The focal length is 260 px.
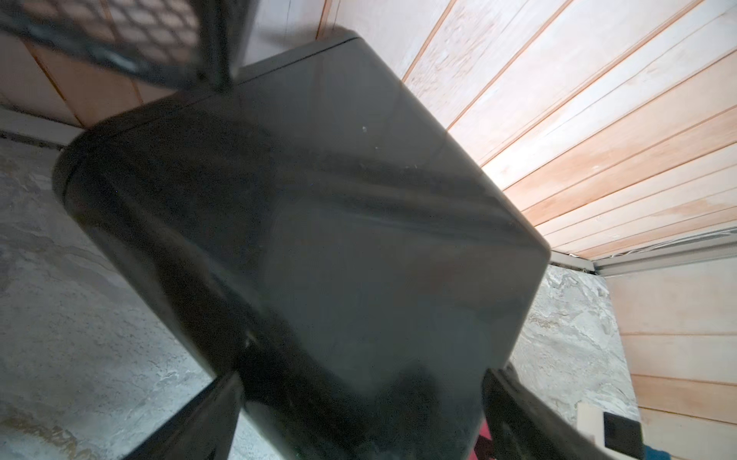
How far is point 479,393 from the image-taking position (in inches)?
4.56

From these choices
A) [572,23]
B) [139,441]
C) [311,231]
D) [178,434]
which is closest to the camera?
[178,434]

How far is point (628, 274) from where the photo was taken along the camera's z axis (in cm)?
54.6

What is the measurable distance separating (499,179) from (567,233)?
0.25 metres

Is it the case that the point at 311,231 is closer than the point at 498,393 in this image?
No

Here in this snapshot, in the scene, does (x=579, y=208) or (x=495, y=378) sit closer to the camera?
(x=495, y=378)

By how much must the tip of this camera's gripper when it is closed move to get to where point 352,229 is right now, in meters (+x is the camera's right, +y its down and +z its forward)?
(-0.004, -0.052, 0.025)

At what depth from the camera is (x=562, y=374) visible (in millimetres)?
415

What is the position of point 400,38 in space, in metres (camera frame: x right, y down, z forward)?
(0.026, -0.124, 0.174)

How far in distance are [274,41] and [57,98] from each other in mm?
213

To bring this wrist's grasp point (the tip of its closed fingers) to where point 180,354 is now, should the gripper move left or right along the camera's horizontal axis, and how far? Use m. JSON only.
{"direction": "left", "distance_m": 0.162}

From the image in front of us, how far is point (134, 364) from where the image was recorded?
0.22 m

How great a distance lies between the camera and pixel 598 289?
52.2 centimetres

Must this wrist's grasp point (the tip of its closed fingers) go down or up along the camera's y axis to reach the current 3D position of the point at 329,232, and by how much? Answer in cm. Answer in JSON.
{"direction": "up", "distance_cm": 5.1}

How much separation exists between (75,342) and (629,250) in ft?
2.71

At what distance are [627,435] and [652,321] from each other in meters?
0.46

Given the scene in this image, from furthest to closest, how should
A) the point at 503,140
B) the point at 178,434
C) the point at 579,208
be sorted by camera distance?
the point at 579,208 → the point at 503,140 → the point at 178,434

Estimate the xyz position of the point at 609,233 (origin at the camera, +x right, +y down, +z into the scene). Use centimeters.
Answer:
(43.9, -0.1, 45.5)

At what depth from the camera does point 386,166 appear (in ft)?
0.48

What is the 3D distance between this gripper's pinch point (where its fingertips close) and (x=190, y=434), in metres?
0.05

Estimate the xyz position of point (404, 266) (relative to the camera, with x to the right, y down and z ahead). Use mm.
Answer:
(20, 15, 124)

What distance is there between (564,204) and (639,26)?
0.26 meters

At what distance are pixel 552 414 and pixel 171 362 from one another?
275 millimetres

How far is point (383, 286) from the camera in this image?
11.6 centimetres

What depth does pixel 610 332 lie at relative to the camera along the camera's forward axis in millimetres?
501

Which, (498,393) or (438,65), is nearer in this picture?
(498,393)

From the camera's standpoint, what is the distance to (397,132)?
0.519 ft
